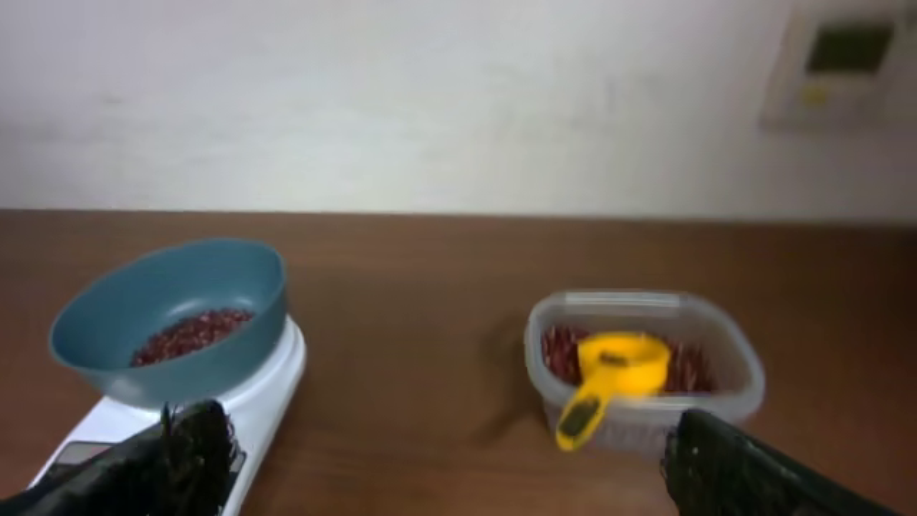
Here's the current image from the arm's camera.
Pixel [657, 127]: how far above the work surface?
Its height is 5.1 in.

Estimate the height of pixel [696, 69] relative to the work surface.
It's 7.9 in up.

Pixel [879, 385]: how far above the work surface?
Its height is 0.0 in.

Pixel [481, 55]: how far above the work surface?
Its height is 8.6 in.

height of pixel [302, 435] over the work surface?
Its height is 0.0 in.

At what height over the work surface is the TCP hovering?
The drop is 9.4 in.

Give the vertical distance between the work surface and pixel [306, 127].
Its height is 5.1 in.

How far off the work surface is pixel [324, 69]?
Its height is 8.1 in.

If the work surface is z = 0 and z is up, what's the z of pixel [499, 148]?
It's 3.9 in up.

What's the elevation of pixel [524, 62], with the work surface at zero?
It's 8.2 in up.

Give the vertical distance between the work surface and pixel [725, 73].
Its height is 7.7 in.

